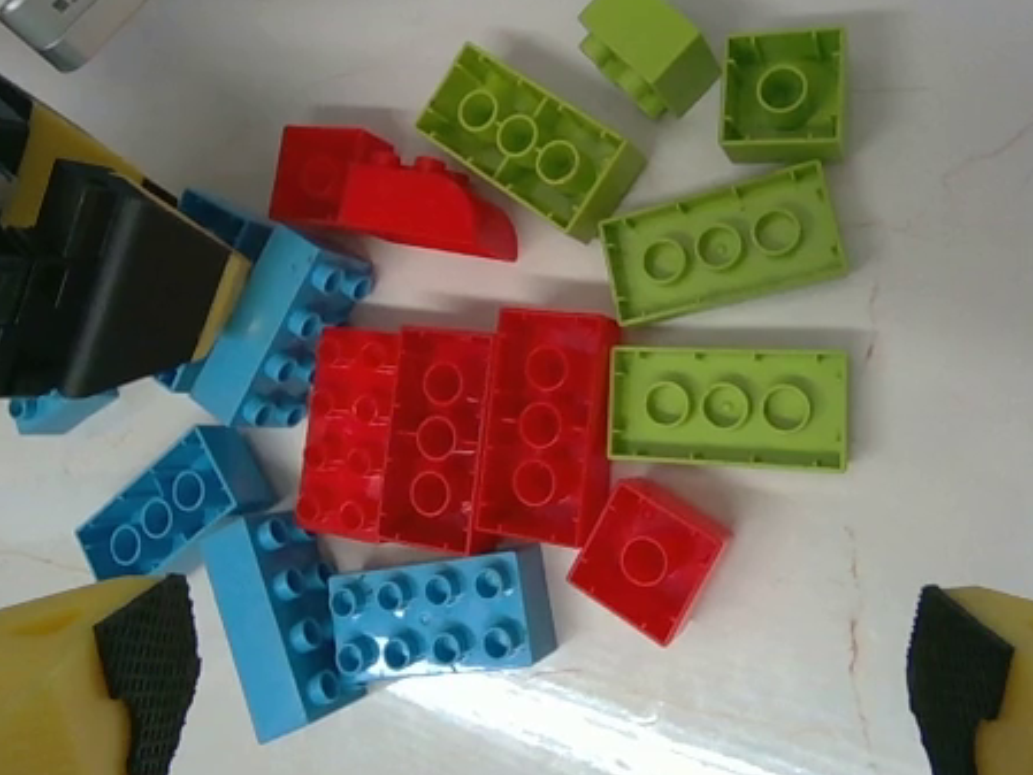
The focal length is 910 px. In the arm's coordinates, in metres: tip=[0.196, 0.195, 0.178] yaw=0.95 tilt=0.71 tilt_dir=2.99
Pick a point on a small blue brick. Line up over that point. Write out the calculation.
Small blue brick: pixel (205, 481)
Spot straight below the gripper: (769, 516)
Error right in the picture ≈ -0.177 m
Error up in the picture ≈ 0.006 m
Picture right, in the arm's axes = (cos(yaw), sin(yaw)) = (cos(0.95), sin(0.95)) = (0.582, 0.813)
Picture up, in the arm's axes = (-sin(yaw), cos(yaw)) = (-0.813, 0.582)
Move = error right · picture right + error up · picture up = -0.177 · (0.582, 0.813) + 0.006 · (-0.813, 0.582) = (-0.108, -0.140) m
Target = tip + move = (0.196, 0.195) + (-0.108, -0.140) = (0.088, 0.055) m
Length of the move = √((-0.108)² + (-0.140)²) = 0.177 m
Lined up before moving (within 0.02 m)? 0.177 ≥ 0.02, so no
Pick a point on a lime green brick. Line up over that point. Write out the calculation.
Lime green brick: pixel (645, 44)
Spot straight below the gripper: (769, 516)
Error right in the picture ≈ -0.025 m
Error up in the picture ≈ 0.126 m
Picture right, in the arm's axes = (cos(yaw), sin(yaw)) = (cos(0.95), sin(0.95)) = (0.582, 0.813)
Picture up, in the arm's axes = (-sin(yaw), cos(yaw)) = (-0.813, 0.582)
Move = error right · picture right + error up · picture up = -0.025 · (0.582, 0.813) + 0.126 · (-0.813, 0.582) = (-0.117, 0.053) m
Target = tip + move = (0.196, 0.195) + (-0.117, 0.053) = (0.079, 0.248) m
Length of the move = √((-0.117)² + 0.053²) = 0.128 m
Lined up before moving (within 0.02 m)? 0.128 ≥ 0.02, so no
